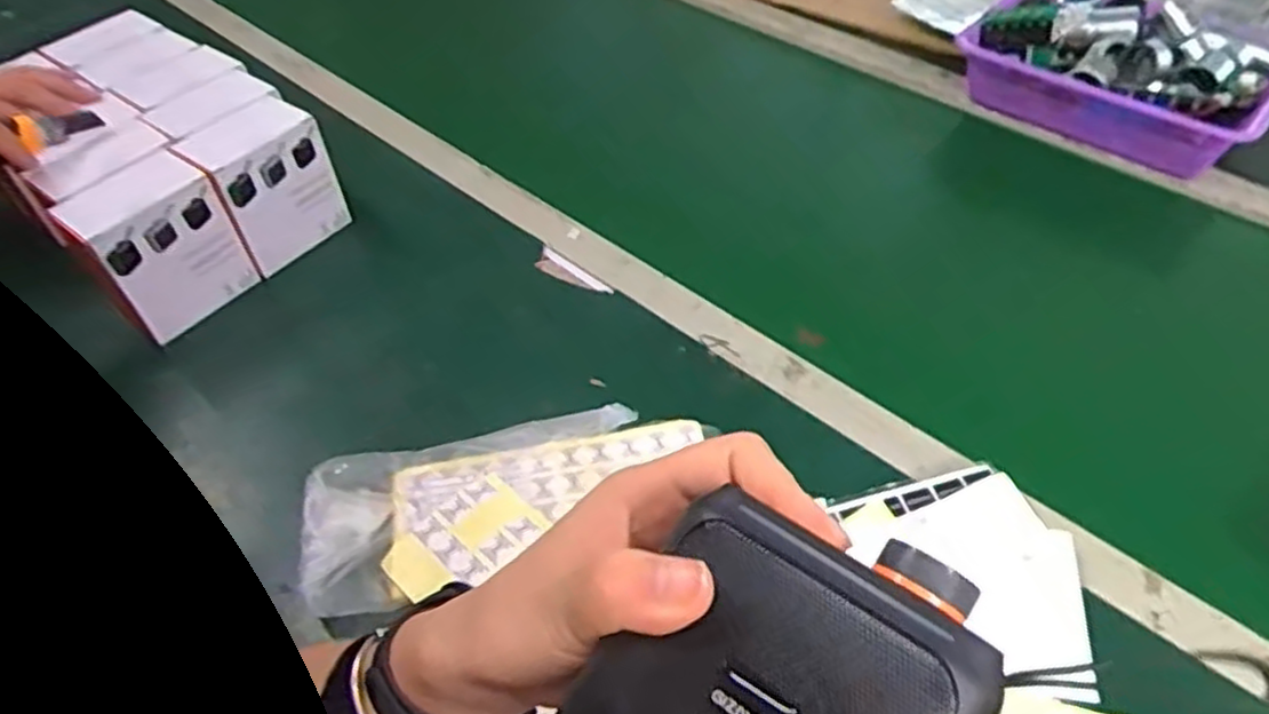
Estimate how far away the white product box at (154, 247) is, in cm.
66.6
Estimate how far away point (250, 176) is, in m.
0.693
